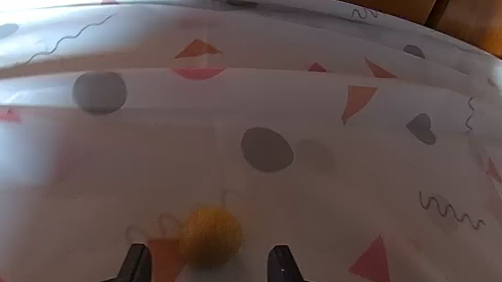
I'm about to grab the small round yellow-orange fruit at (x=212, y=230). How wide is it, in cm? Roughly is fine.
My estimate is 3 cm.
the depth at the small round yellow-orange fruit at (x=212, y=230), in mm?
Its depth is about 138 mm.
